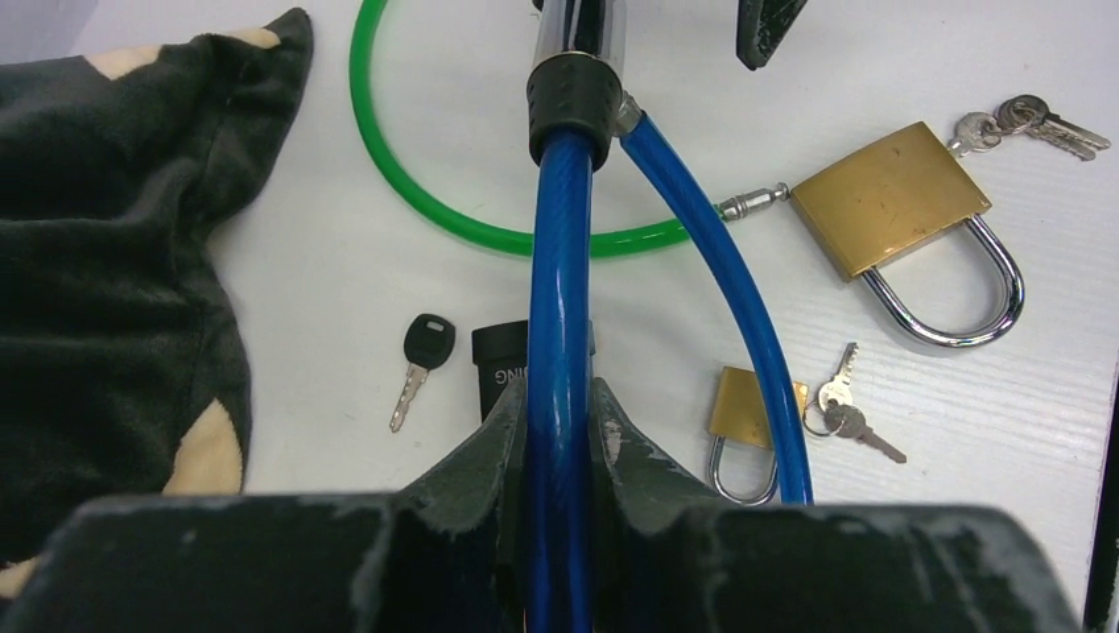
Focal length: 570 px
**In the real world, how long is the padlock @ [895, 194]? Roughly is fine. Don't use digits.**
four inches

**closer one? the padlock @ [895, 194] / the key @ [429, 339]**
the padlock

**Would the padlock @ [895, 194] make it through a 1 inch-wide passage?**
no

